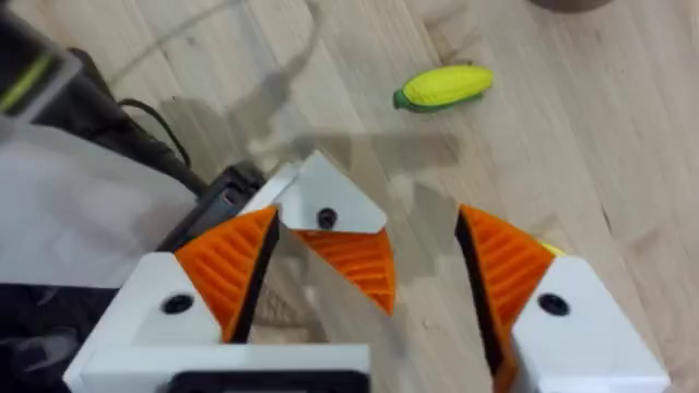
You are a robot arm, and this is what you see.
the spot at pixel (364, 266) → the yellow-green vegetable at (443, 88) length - 7.6 inches.
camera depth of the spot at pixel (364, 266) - 8.9 inches.
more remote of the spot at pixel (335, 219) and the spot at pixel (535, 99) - The spot at pixel (535, 99).
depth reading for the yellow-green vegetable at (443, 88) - 13.7 inches.
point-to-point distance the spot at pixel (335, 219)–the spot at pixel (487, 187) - 9.1 inches.
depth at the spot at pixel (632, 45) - 15.0 inches.
